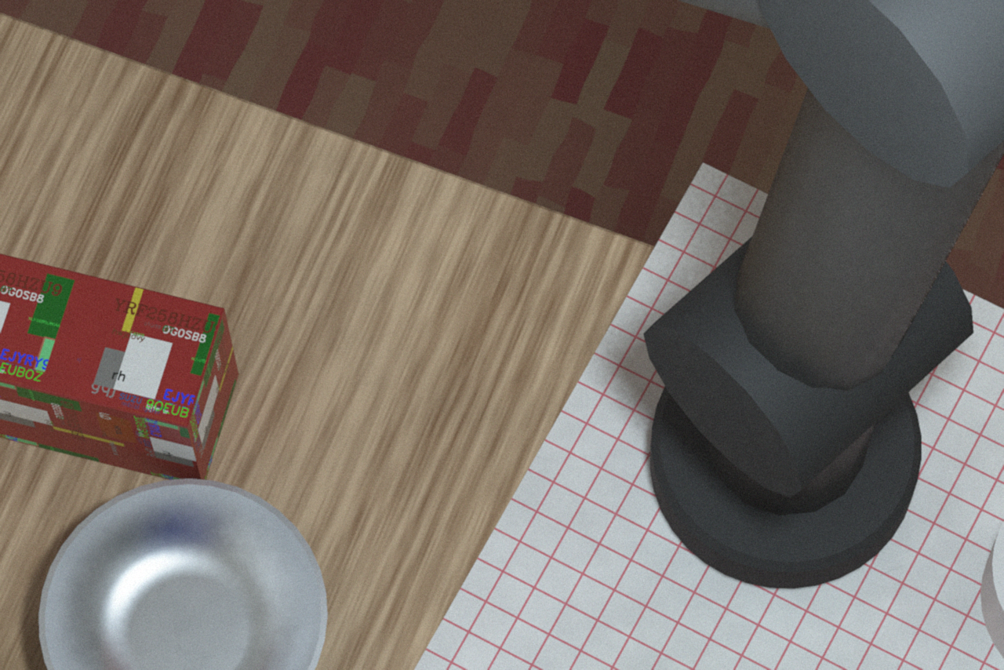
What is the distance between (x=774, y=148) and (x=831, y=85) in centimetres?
149.7

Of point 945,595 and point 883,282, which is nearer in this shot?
point 883,282

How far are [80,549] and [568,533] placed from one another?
0.239 metres

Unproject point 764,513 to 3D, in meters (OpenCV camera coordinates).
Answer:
(0.127, 0.086, 1.723)

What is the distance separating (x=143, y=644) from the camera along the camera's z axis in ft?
5.693

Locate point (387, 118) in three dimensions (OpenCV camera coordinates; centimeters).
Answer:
(-8.8, -16.6, 273.1)

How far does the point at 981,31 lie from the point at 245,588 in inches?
27.14

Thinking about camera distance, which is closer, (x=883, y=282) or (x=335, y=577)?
(x=883, y=282)

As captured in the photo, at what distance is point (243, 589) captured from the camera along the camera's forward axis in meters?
1.745

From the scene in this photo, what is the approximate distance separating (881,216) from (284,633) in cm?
50.0

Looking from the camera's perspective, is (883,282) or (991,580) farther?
(991,580)

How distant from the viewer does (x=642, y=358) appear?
1.790 meters

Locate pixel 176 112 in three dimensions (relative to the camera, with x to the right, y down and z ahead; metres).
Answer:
(-0.168, -0.115, 1.843)

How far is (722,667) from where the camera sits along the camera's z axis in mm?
1732

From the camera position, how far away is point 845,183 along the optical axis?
132.8 cm

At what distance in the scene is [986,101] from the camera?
3.822 feet

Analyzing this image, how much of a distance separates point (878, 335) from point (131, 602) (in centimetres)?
44.7

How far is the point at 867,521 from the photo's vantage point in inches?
67.77

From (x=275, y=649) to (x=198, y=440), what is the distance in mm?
109

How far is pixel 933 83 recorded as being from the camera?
115.7 centimetres

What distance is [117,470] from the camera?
177.2 cm
